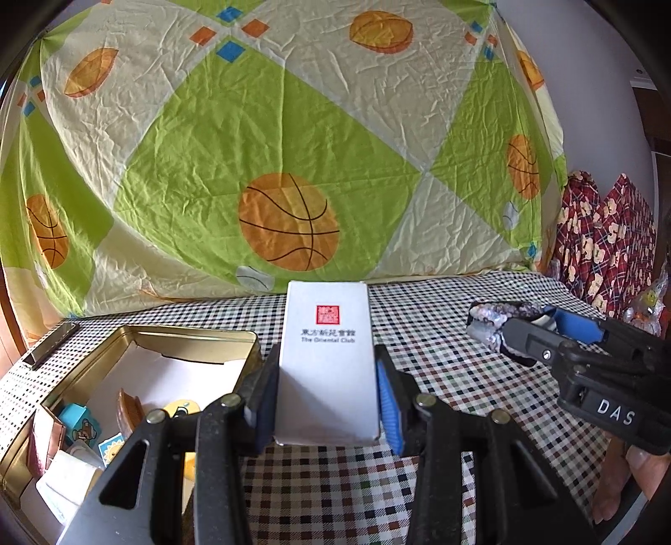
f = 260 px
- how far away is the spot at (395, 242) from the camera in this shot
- Roughly 0.427 m.
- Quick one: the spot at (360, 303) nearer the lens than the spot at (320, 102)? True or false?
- True.
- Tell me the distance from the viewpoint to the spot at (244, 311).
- Roughly 0.387 m.
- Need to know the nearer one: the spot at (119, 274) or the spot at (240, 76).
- The spot at (240, 76).
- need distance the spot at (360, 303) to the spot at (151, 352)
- Roughly 0.282 m.
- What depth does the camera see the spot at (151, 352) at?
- Roughly 0.257 m.
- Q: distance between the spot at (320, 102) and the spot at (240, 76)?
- Roughly 0.136 m.
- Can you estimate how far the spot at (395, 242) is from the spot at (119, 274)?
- Roughly 0.504 m.
